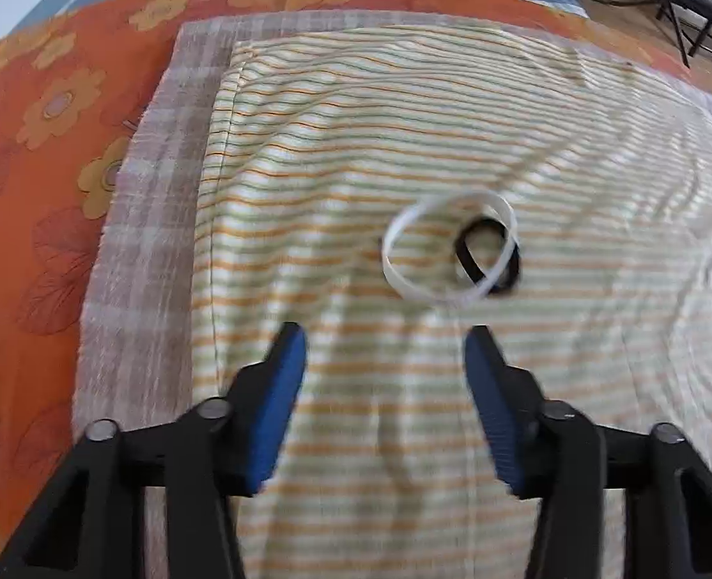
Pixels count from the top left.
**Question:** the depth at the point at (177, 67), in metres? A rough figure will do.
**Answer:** 0.25 metres

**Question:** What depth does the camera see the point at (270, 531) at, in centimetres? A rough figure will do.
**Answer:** 14 centimetres

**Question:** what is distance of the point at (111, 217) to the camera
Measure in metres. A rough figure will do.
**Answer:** 0.20 metres

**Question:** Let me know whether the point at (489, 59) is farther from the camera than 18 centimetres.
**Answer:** Yes

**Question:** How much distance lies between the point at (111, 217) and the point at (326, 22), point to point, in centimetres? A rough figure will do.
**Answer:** 22 centimetres

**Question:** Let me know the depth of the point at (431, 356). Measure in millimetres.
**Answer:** 178 millimetres

